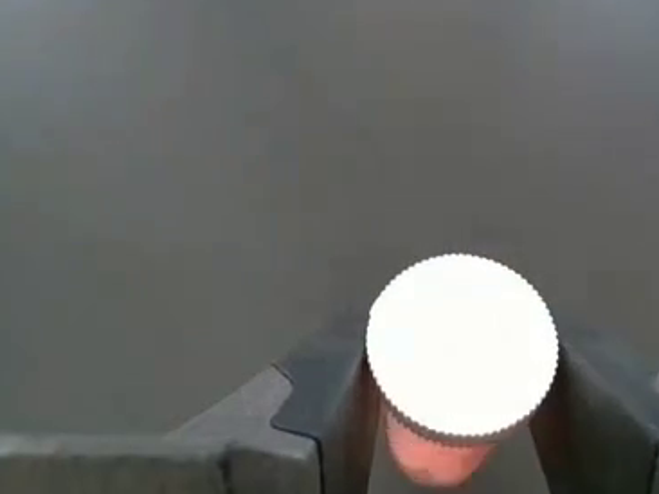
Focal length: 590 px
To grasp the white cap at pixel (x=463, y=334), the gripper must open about 3 cm.
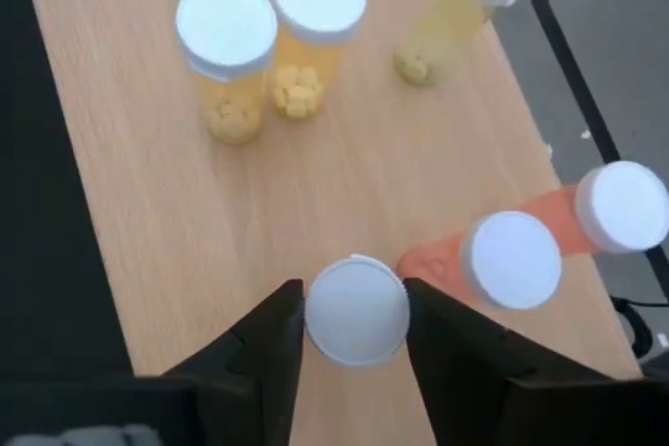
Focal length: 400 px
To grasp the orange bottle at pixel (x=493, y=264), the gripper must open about 2 cm.
